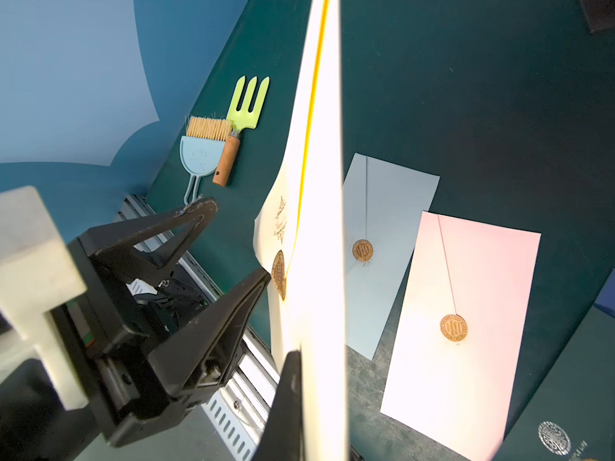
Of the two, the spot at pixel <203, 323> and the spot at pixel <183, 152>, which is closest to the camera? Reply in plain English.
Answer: The spot at pixel <203, 323> is the nearer one.
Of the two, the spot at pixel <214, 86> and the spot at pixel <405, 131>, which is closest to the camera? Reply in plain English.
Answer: The spot at pixel <405, 131> is the nearer one.
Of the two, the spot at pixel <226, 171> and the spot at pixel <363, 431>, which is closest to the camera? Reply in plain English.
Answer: The spot at pixel <363, 431> is the nearer one.
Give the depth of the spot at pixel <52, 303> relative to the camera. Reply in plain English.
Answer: Maybe 8.4 centimeters.
